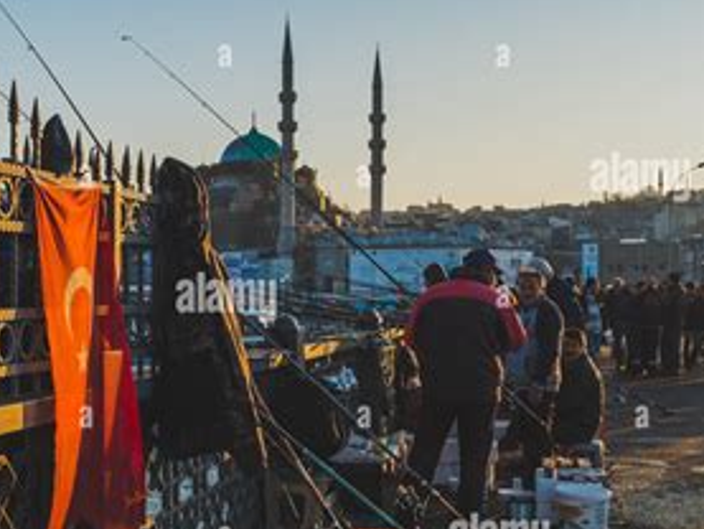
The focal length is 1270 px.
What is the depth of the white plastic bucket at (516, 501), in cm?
889.1
